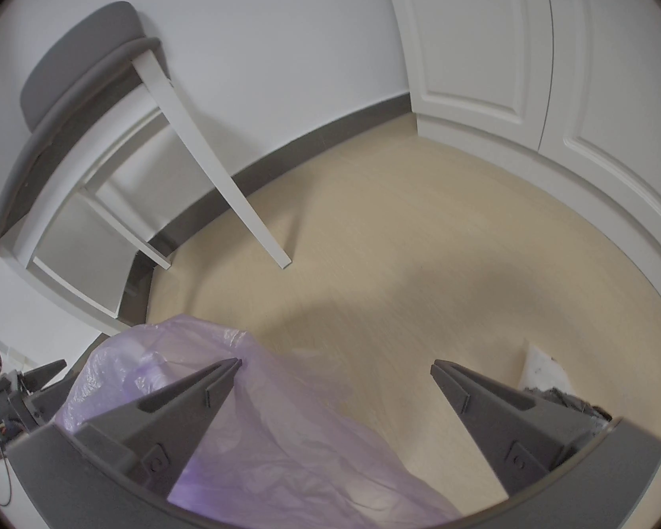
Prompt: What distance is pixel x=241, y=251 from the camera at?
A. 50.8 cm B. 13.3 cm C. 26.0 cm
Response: A

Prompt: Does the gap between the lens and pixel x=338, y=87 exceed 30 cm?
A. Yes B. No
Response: A

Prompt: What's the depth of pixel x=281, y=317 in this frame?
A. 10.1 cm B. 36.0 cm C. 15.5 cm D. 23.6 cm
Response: B

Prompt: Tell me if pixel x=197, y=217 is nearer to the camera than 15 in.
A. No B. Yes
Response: A

